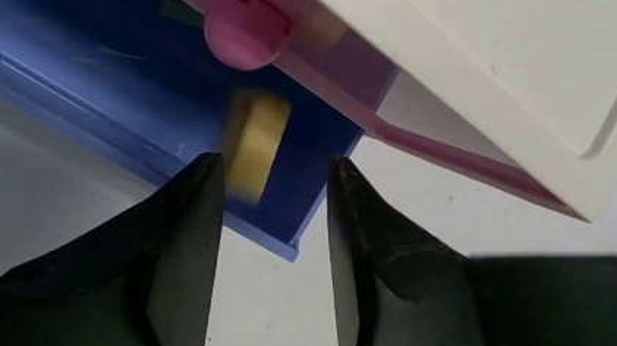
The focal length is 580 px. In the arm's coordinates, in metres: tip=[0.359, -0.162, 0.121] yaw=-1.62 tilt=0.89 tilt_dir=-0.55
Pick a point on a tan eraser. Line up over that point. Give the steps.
Tan eraser: pixel (258, 140)
Where the gripper would land: (263, 163)
Gap right in the image ≈ -0.001 m
Gap up in the image ≈ 0.007 m
Image right, in the arm's axes = (cos(yaw), sin(yaw)) = (cos(-1.62), sin(-1.62)) = (-0.049, -0.999)
Image up, in the arm's axes = (-sin(yaw), cos(yaw)) = (0.999, -0.049)
Move = gap right × image right + gap up × image up = -0.001 × (-0.049, -0.999) + 0.007 × (0.999, -0.049) = (0.007, 0.001) m
Target = tip + move = (0.359, -0.162) + (0.007, 0.001) = (0.366, -0.161) m
Length of the move = √(0.007² + 0.001²) = 0.007 m
Lined up to begin with (within 0.02 m)? 0.007 < 0.02, so yes
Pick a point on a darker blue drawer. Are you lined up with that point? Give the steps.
Darker blue drawer: pixel (27, 40)
Where the gripper would land: (263, 163)
Gap right in the image ≈ -0.048 m
Gap up in the image ≈ 0.031 m
Image right, in the arm's axes = (cos(yaw), sin(yaw)) = (cos(-1.62), sin(-1.62)) = (-0.049, -0.999)
Image up, in the arm's axes = (-sin(yaw), cos(yaw)) = (0.999, -0.049)
Move = gap right × image right + gap up × image up = -0.048 × (-0.049, -0.999) + 0.031 × (0.999, -0.049) = (0.033, 0.046) m
Target = tip + move = (0.359, -0.162) + (0.033, 0.046) = (0.392, -0.116) m
Length of the move = √(0.033² + 0.046²) = 0.057 m
Lined up (within 0.02 m)? 0.057 ≥ 0.02, so no
